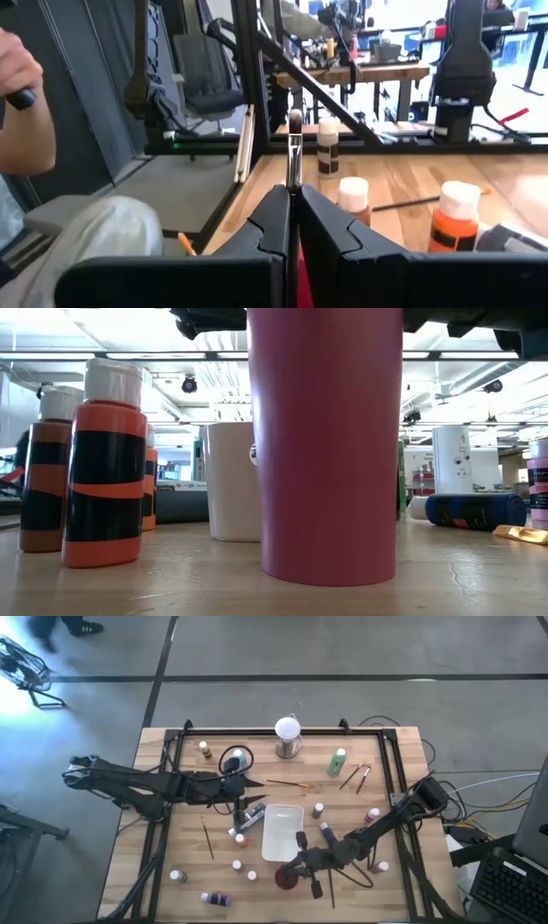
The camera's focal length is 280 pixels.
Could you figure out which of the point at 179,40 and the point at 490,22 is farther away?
the point at 490,22

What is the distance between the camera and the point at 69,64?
I'd estimate 199 cm.

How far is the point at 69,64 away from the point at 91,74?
Looks like 21 cm.

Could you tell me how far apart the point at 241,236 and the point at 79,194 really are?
Close to 244 cm.

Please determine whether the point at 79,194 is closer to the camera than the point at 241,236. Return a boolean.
False

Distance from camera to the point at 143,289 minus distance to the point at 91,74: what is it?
-217 cm.

